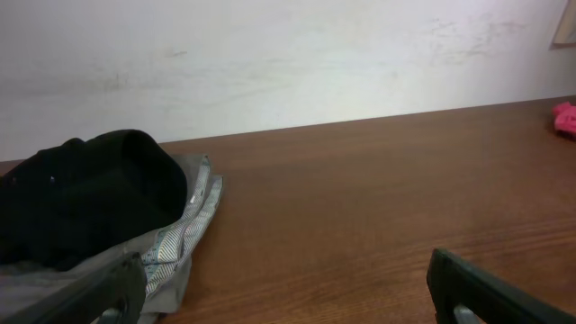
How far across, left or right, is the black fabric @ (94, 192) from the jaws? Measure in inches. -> Left 7.3 in.
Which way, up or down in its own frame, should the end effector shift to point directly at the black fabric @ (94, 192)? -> Down.
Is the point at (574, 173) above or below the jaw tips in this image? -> Above.
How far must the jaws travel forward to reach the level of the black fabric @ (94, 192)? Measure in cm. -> 16.5 cm.
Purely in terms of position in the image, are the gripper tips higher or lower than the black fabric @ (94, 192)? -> Lower.
